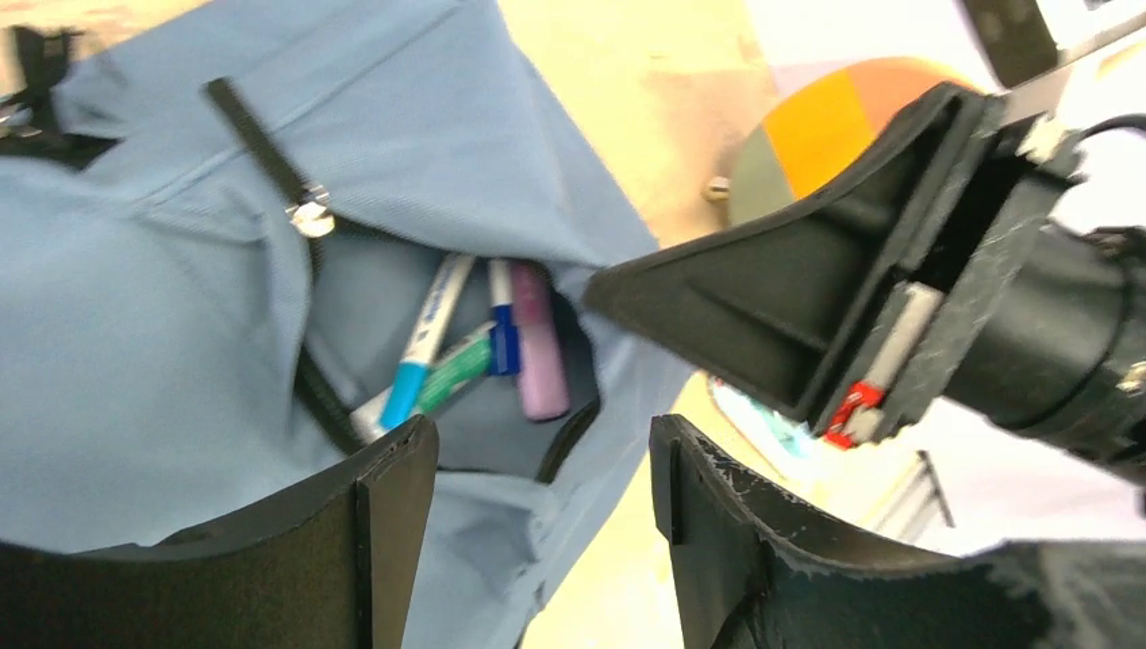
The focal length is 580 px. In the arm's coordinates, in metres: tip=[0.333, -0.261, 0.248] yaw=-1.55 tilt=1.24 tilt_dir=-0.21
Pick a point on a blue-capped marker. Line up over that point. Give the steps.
Blue-capped marker: pixel (503, 334)
Where the gripper would land: (331, 486)
Offset right in the image ~ 0.045 m
Offset up in the image ~ 0.068 m
Image right, in the arm's axes = (cos(yaw), sin(yaw)) = (cos(-1.55), sin(-1.55)) = (0.021, -1.000)
Image up, in the arm's axes = (-sin(yaw), cos(yaw)) = (1.000, 0.021)
Move = offset right * image right + offset up * image up = 0.045 * (0.021, -1.000) + 0.068 * (1.000, 0.021) = (0.069, -0.044) m
Goal = tip + move = (0.333, -0.261) + (0.069, -0.044) = (0.402, -0.305) m
Length of the move = sqrt(0.069**2 + (-0.044)**2) = 0.082 m
Already lined up (within 0.02 m)? 0.082 >= 0.02, so no
